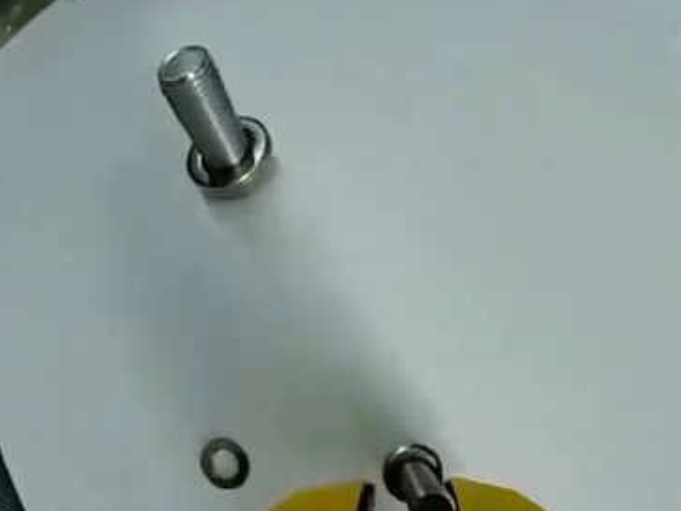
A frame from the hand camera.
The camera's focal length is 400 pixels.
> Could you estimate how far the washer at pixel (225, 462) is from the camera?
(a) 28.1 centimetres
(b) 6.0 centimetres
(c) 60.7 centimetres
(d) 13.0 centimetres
d
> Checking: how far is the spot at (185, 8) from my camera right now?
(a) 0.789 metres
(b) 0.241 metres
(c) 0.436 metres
b
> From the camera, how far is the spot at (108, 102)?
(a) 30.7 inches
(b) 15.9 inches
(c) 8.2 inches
c
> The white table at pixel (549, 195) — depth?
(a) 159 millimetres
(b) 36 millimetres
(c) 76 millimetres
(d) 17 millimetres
a
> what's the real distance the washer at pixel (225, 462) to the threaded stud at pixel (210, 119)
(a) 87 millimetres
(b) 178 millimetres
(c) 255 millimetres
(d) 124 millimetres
d
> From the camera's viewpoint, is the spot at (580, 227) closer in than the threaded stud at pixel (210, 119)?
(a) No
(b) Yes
a
